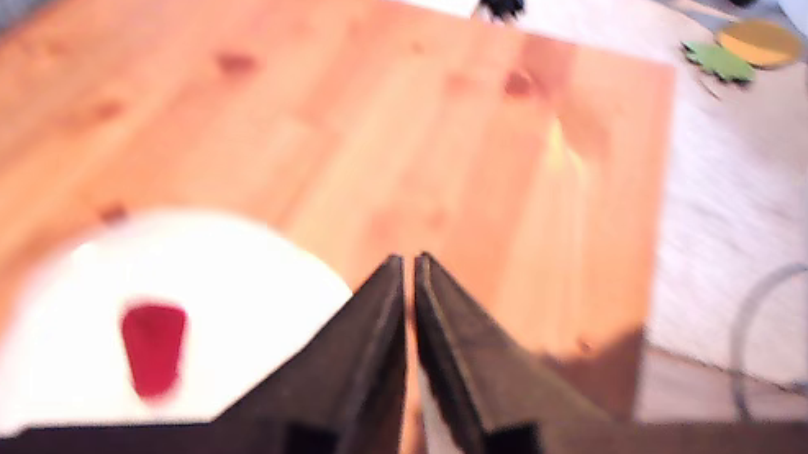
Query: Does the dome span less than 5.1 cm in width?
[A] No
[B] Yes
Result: B
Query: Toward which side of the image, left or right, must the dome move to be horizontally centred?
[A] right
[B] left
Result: A
